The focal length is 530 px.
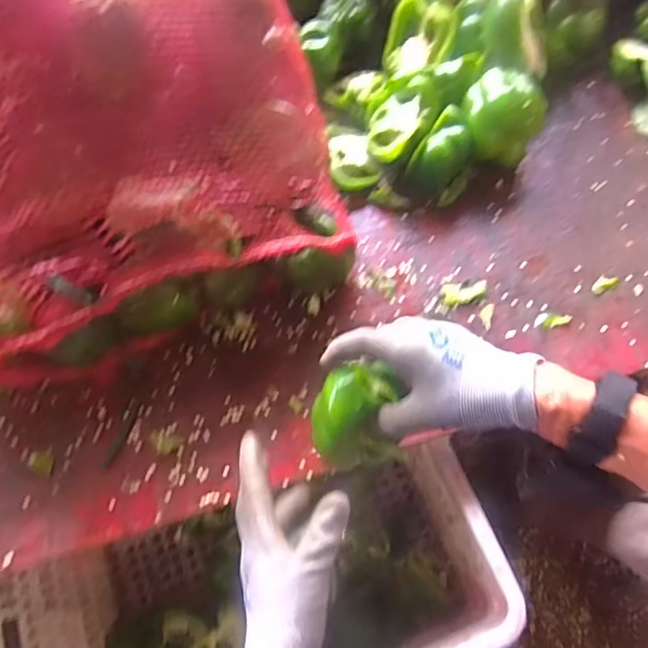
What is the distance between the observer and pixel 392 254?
604 millimetres

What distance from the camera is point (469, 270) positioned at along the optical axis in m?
0.586

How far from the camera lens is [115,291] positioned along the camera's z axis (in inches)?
18.45

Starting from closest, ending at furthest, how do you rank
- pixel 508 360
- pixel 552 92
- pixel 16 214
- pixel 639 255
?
pixel 508 360 → pixel 16 214 → pixel 639 255 → pixel 552 92

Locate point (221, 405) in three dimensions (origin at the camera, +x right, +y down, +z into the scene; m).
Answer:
(-0.100, 0.083, 0.540)

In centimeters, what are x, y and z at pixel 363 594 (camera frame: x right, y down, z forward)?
(5.6, 37.3, 69.5)

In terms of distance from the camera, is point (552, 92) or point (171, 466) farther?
point (552, 92)

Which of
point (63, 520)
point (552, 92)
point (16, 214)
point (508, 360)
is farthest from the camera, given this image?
point (552, 92)

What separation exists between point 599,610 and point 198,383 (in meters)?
0.663

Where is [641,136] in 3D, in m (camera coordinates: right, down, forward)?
(0.394, -0.229, 0.650)

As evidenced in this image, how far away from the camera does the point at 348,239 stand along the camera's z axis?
52.6 centimetres

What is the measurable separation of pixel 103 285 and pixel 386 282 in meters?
0.279

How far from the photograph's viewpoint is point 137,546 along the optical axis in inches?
32.50

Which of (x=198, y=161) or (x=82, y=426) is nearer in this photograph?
(x=198, y=161)

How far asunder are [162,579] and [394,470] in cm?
38.8

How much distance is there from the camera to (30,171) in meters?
0.453

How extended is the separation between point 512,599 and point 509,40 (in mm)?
599

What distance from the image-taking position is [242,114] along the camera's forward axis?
0.484m

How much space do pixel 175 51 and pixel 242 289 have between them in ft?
0.725

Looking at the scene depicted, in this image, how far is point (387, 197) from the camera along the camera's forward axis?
0.632 m

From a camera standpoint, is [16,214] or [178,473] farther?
[178,473]

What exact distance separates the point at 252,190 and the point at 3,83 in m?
0.190

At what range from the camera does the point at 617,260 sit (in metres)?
0.576
